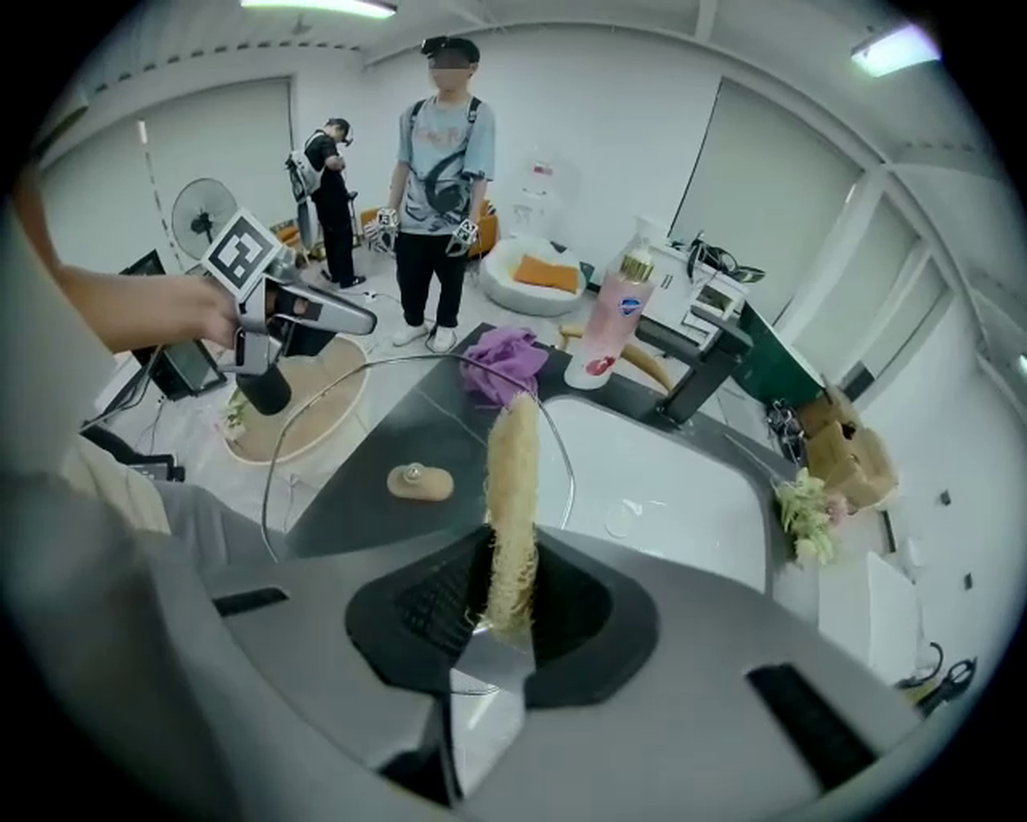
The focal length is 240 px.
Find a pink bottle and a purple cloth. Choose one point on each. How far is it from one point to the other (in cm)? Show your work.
Pink bottle: at (626, 292), depth ≈ 26.1 cm
Purple cloth: at (504, 349), depth ≈ 36.7 cm
Difference in the image plane ≈ 15.7 cm
Depth difference = 36.7 − 26.1 = 10.6 cm
Total distance = √(difference in the image plane² + depth difference²) = √(15.7² + 10.6²) = 18.9 cm
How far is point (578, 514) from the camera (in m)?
0.269
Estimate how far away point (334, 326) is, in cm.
21.7
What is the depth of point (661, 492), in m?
0.295
